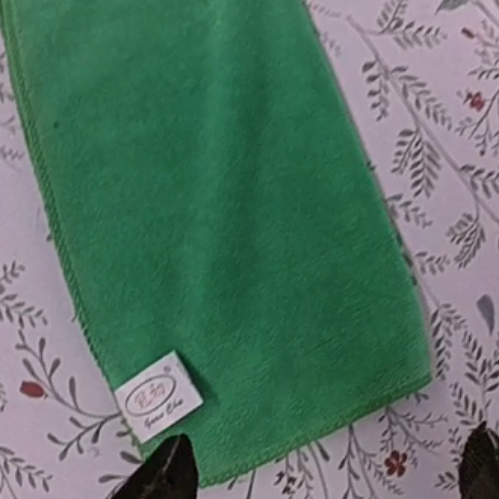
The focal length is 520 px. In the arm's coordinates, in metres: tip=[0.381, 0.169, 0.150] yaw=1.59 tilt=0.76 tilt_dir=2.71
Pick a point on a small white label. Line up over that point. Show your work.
Small white label: pixel (161, 395)
Going straight down, the gripper lands at: (216, 382)
Offset right in the picture ≈ -0.023 m
Offset up in the picture ≈ -0.007 m
Picture right, in the arm's axes = (cos(yaw), sin(yaw)) = (cos(1.59), sin(1.59)) = (-0.019, 1.000)
Picture up, in the arm's axes = (-sin(yaw), cos(yaw)) = (-1.000, -0.019)
Move = offset right * picture right + offset up * picture up = -0.023 * (-0.019, 1.000) + (-0.007) * (-1.000, -0.019) = (0.007, -0.023) m
Goal = tip + move = (0.381, 0.169) + (0.007, -0.023) = (0.388, 0.146) m
Distance to move = sqrt(0.007^2 + (-0.023)^2) = 0.024 m
Lined up before the move (within 0.02 m)? 0.024 >= 0.02, so no
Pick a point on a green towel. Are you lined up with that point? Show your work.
Green towel: pixel (224, 235)
Going straight down, the gripper lands at: (216, 382)
Offset right in the picture ≈ 0.005 m
Offset up in the picture ≈ 0.064 m
Picture right, in the arm's axes = (cos(yaw), sin(yaw)) = (cos(1.59), sin(1.59)) = (-0.019, 1.000)
Picture up, in the arm's axes = (-sin(yaw), cos(yaw)) = (-1.000, -0.019)
Move = offset right * picture right + offset up * picture up = 0.005 * (-0.019, 1.000) + 0.064 * (-1.000, -0.019) = (-0.064, 0.004) m
Goal = tip + move = (0.381, 0.169) + (-0.064, 0.004) = (0.317, 0.173) m
Distance to move = sqrt((-0.064)^2 + 0.004^2) = 0.064 m
Lined up (within 0.02 m)? 0.064 >= 0.02, so no
